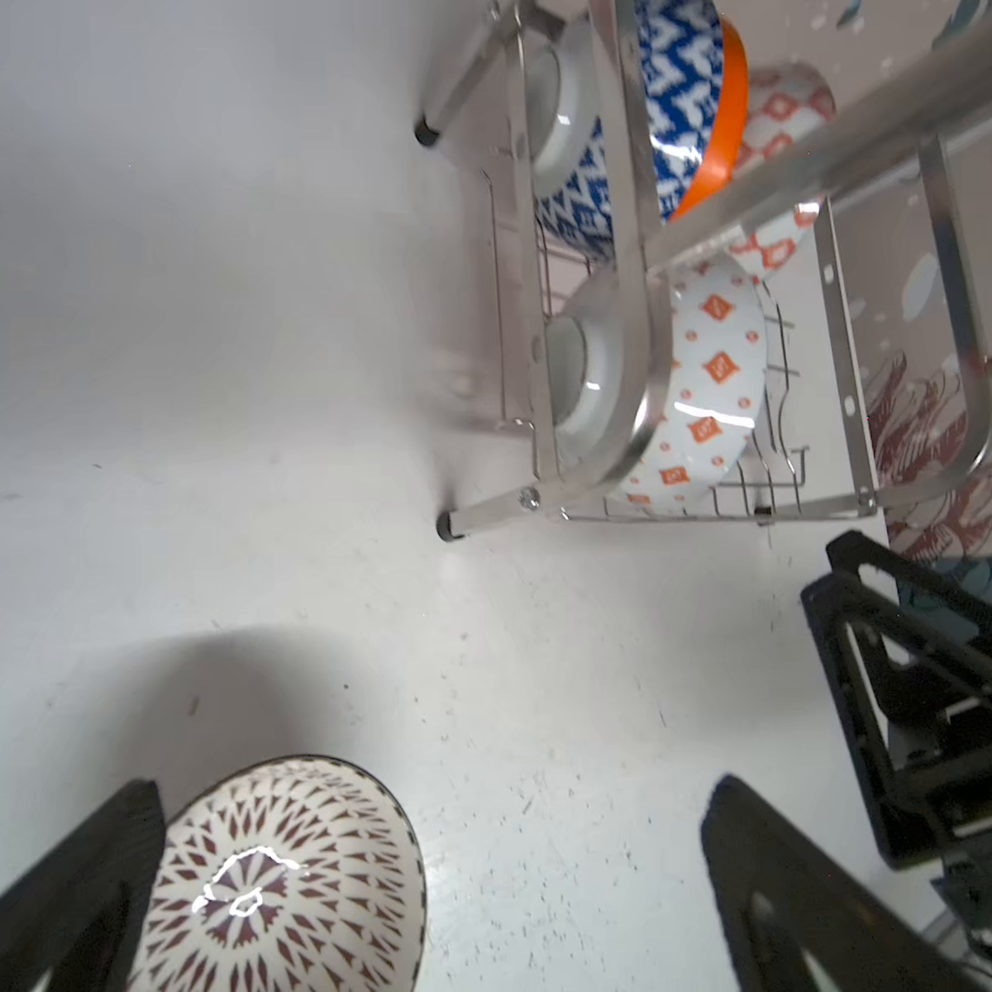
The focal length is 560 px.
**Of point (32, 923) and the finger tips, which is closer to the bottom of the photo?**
Point (32, 923) is closer to the bottom edge than the finger tips.

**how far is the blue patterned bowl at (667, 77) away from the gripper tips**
About 267 mm straight-line.

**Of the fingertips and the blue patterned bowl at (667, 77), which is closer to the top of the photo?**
The blue patterned bowl at (667, 77) is nearer the top of the photo than the fingertips.

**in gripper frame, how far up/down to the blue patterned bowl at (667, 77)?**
It's 125 mm up.

